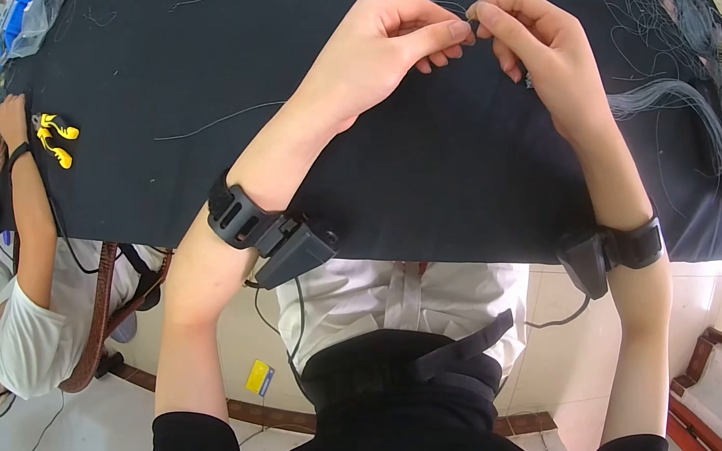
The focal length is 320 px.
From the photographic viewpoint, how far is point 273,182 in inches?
7.44

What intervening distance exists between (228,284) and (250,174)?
3.66 inches

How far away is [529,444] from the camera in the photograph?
2.534 feet

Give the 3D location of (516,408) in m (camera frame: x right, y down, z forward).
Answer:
(0.554, 0.680, 0.930)

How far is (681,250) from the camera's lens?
0.21 metres

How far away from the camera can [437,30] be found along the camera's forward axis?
0.16 meters

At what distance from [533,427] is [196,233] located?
1.17m

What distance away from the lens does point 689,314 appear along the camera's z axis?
0.70 m

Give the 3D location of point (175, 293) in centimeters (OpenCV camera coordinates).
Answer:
(-14.5, 5.0, 21.3)

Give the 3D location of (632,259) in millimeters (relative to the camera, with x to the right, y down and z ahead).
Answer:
(205, 25, 177)

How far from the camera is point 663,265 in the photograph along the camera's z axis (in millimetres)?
172

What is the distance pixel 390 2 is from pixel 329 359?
409mm

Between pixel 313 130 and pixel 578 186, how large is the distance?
214 mm

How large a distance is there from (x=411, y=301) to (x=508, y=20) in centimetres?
36.5

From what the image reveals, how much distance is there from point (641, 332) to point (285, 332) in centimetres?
47.6

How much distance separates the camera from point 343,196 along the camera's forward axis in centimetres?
24.3

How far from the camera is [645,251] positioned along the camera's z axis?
16.7 centimetres

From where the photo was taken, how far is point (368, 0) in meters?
0.15
